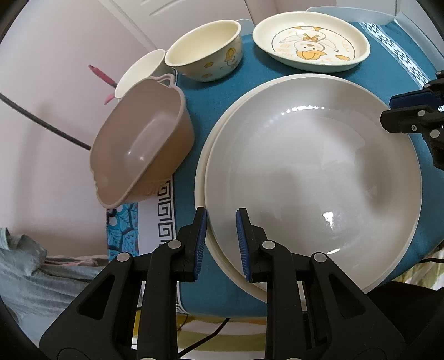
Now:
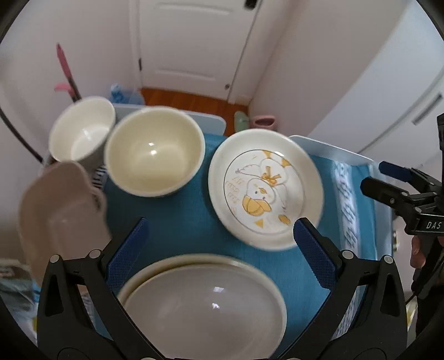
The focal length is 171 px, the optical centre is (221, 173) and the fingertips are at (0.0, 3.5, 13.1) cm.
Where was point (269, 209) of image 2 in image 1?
[324, 53]
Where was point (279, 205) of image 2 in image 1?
[331, 50]
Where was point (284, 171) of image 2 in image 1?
[320, 32]
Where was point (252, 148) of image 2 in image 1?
[284, 28]
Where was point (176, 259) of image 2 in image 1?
[257, 88]
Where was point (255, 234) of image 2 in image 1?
[323, 65]
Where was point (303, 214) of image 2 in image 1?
[356, 51]
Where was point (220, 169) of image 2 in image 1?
[265, 43]
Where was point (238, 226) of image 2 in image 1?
[304, 65]
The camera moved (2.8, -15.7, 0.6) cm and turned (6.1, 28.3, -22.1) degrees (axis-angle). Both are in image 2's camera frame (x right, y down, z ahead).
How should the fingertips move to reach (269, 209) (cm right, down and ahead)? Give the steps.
In image 1: (324, 53)
Lens distortion: too large to triangulate
Depth by eye: about 24.6 cm
Right of the camera: about 7.2 cm
Down from the camera: about 5.4 cm
From the fingertips = (right, down, depth) - fingertips = (7.2, 5.4, 24.6) - (0.0, 3.5, 13.1) = (7.2, 1.9, 11.5) cm
Between the fingers? no
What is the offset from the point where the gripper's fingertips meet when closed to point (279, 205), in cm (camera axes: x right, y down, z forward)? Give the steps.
In image 1: (331, 50)
Lens distortion: too large to triangulate
Depth by eye: about 25.1 cm
Right of the camera: about 9.0 cm
Down from the camera: about 5.0 cm
From the fingertips = (right, down, depth) - fingertips = (9.0, 5.0, 25.1) - (0.0, 3.5, 13.1) = (9.0, 1.5, 12.0) cm
Between the fingers? no
